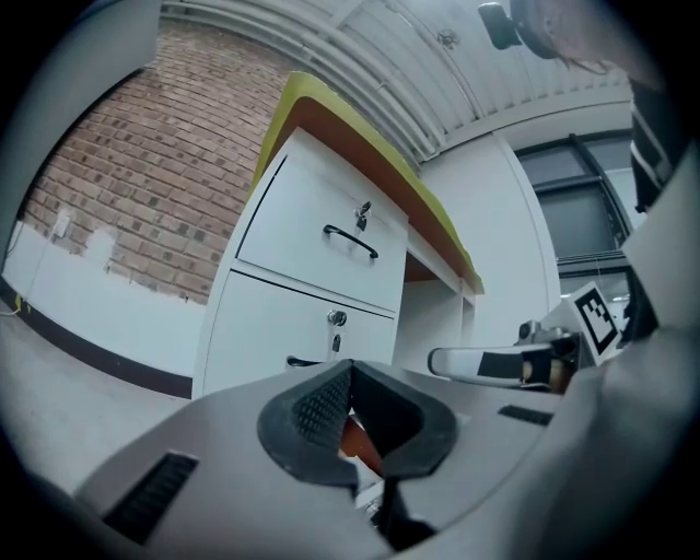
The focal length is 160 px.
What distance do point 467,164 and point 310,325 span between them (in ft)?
7.74

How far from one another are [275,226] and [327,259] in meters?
0.09

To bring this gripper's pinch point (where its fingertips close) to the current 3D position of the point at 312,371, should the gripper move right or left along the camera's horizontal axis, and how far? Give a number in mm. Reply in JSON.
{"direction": "left", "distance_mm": 28}

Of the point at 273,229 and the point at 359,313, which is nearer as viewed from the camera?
the point at 273,229

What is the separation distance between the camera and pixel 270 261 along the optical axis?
19.2 cm

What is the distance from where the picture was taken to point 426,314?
0.79 metres

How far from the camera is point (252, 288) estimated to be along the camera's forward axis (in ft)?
0.58

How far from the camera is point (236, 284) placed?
0.17 meters

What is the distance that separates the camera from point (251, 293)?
0.580 feet

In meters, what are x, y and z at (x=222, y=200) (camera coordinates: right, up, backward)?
(-0.545, 0.342, -0.574)

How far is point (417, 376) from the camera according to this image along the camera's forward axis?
7.7cm

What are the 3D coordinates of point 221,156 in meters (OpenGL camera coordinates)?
(-0.597, 0.578, -0.554)

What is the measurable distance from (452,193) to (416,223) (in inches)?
65.48

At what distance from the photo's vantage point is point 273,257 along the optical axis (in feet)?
0.64

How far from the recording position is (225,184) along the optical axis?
0.58 m

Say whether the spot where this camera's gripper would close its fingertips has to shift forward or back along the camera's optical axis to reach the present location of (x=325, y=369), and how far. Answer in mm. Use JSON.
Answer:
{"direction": "back", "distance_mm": 22}

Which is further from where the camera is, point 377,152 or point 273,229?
point 377,152

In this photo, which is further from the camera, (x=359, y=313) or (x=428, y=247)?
(x=428, y=247)

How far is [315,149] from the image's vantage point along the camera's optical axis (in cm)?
24.5

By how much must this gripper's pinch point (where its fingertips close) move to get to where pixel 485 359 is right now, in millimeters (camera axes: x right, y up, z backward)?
(97, -8, 12)

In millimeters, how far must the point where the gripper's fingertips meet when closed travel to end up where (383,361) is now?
234

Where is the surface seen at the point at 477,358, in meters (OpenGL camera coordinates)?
(0.101, -0.062, -0.103)

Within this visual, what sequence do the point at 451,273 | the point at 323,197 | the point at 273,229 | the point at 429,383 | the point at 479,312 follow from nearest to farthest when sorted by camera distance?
the point at 429,383 < the point at 273,229 < the point at 323,197 < the point at 451,273 < the point at 479,312

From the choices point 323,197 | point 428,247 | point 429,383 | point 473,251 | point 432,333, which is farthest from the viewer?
point 473,251

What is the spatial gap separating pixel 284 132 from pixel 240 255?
0.837 feet

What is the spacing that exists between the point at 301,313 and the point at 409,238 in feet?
1.16

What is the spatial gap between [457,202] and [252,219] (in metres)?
1.94
